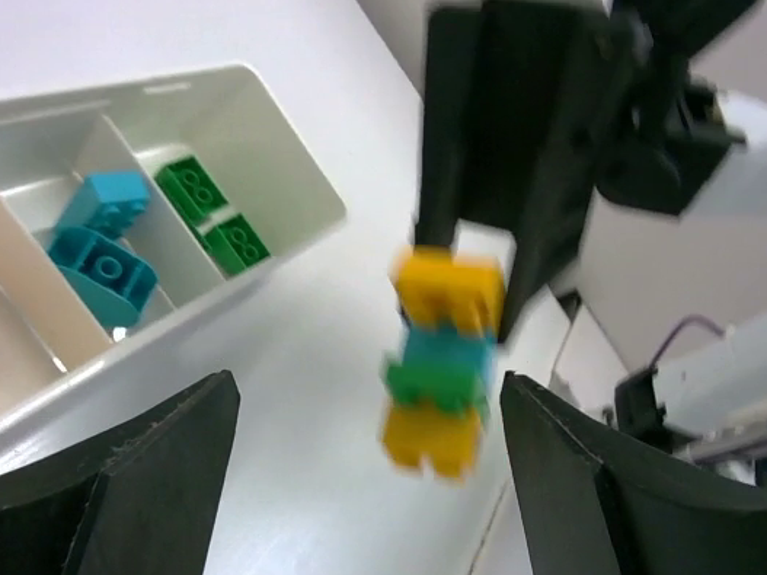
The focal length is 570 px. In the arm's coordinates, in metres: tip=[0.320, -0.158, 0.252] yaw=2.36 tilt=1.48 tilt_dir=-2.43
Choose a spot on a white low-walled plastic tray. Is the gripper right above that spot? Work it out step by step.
White low-walled plastic tray: pixel (3, 165)
Where the gripper would land: (72, 543)
Gap right in the picture ≈ -0.103 m
Gap up in the picture ≈ 0.185 m
Picture right, in the arm's axes = (cos(yaw), sin(yaw)) = (cos(2.36), sin(2.36)) = (-0.710, 0.704)
Picture up, in the arm's axes = (-sin(yaw), cos(yaw)) = (-0.704, -0.710)
Move = gap right · picture right + gap up · picture up = -0.103 · (-0.710, 0.704) + 0.185 · (-0.704, -0.710) = (-0.057, -0.204) m
Goal = tip + move = (0.320, -0.158) + (-0.057, -0.204) = (0.263, -0.362) m
Distance to move = √((-0.057)² + (-0.204)²) = 0.212 m
Lined up (within 0.02 m)? 0.212 ≥ 0.02, so no
